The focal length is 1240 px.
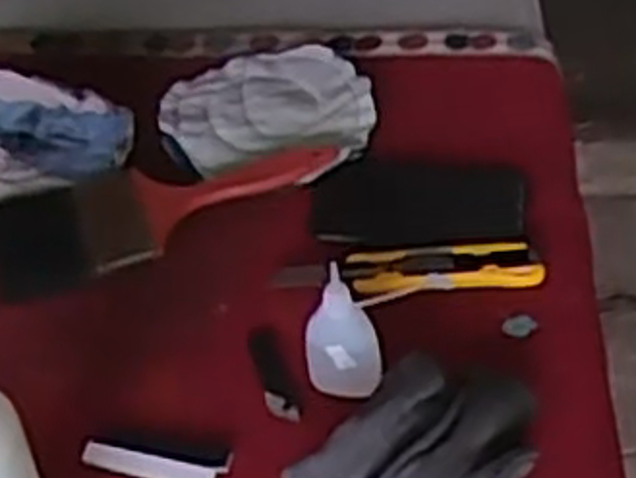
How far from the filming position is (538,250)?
2.758 ft

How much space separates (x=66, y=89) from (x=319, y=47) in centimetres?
21.3

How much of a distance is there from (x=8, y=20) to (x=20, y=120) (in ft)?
0.727

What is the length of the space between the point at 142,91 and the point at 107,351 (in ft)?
0.891

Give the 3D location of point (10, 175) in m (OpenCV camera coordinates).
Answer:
(-0.227, -0.047, 0.925)

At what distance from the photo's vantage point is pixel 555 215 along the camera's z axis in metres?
0.882

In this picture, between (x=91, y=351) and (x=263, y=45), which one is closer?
(x=91, y=351)

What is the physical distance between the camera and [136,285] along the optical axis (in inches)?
33.76

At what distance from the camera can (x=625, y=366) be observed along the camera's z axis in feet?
5.600

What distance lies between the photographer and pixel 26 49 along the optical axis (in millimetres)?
1050

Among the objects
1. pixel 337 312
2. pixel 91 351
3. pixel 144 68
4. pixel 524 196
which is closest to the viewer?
pixel 337 312

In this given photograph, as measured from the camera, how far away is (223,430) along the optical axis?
760 mm

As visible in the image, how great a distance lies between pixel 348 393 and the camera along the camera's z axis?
76.4cm

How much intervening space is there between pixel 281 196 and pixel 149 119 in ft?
0.515

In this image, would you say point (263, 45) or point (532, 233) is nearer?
point (532, 233)

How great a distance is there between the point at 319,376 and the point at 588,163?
51.61 inches

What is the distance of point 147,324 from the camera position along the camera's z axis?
833 mm

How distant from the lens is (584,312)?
0.817 metres

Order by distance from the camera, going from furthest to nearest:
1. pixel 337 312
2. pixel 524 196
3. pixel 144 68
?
pixel 144 68 → pixel 524 196 → pixel 337 312

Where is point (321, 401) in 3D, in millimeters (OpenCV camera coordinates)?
(3, 102, 780)

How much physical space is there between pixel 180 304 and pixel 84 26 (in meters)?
0.354

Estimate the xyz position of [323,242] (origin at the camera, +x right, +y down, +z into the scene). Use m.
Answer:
(0.004, 0.003, 0.861)

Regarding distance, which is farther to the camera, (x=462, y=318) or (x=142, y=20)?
(x=142, y=20)
